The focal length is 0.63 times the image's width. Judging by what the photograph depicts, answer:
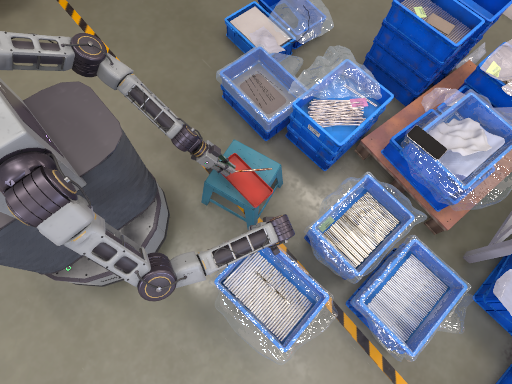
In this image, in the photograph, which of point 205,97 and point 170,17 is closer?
point 205,97

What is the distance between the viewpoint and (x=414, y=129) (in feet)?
4.60

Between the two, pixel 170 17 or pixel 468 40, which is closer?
pixel 468 40

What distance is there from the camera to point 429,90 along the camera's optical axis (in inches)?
72.30

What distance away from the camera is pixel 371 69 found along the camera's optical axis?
1.95 metres

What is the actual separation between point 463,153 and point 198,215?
1.23 meters

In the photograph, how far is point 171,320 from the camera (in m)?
1.48

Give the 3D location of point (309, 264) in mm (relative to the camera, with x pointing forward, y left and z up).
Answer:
(1590, -259, -351)

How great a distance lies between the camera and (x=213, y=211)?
65.31 inches

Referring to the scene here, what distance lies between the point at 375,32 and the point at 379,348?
186.5 cm

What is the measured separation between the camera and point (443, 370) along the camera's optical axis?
4.781 ft

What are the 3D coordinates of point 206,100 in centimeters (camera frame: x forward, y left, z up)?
(188.5, 28.4, 52.5)

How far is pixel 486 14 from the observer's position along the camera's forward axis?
67.78 inches

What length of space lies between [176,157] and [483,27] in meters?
1.65

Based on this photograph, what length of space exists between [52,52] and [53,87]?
10.1 cm

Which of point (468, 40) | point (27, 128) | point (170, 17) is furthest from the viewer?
point (170, 17)

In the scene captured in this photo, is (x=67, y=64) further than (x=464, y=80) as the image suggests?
No

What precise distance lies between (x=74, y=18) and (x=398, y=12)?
188.8 cm

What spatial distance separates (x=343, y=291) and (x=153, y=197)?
0.97 meters

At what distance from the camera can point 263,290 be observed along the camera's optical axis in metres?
1.42

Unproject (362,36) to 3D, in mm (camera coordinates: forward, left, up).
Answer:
(2108, -683, 998)

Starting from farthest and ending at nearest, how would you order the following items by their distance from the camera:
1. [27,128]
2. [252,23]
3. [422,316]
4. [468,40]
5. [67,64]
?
[252,23] > [468,40] > [422,316] > [67,64] > [27,128]

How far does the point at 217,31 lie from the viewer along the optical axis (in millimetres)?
2065
